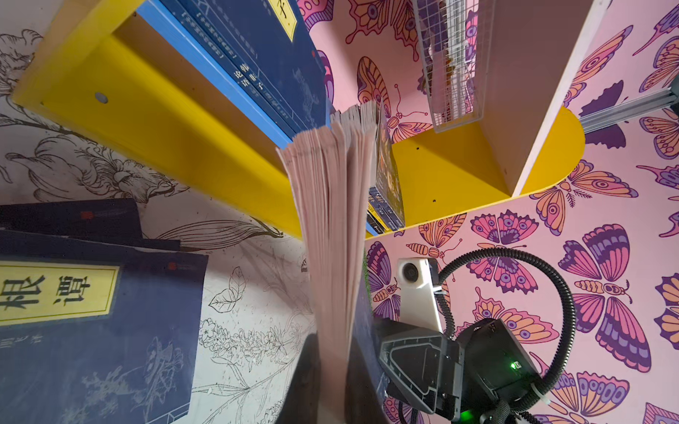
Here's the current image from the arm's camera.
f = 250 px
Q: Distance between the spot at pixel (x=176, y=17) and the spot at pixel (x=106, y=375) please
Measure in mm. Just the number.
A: 225
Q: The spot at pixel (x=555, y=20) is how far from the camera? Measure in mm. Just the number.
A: 217
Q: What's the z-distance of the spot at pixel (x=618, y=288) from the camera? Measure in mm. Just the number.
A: 623
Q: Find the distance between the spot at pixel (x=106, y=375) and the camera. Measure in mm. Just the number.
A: 161
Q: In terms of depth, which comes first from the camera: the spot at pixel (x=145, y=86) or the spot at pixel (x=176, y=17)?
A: spot at pixel (x=176, y=17)
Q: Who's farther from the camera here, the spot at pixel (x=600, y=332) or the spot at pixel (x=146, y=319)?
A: spot at pixel (x=600, y=332)
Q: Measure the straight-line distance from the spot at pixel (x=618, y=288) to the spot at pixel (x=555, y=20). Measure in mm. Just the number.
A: 711
